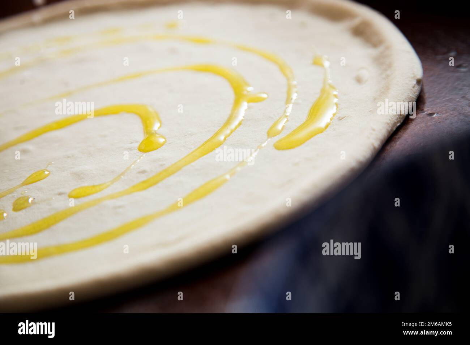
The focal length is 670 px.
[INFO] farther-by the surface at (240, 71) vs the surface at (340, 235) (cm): 8
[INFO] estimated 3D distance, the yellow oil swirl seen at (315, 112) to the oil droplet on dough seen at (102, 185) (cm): 11
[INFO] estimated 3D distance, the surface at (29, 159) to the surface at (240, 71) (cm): 12
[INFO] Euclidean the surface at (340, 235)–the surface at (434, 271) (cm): 7
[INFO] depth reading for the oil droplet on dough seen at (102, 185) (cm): 30
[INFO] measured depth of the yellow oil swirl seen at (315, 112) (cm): 32
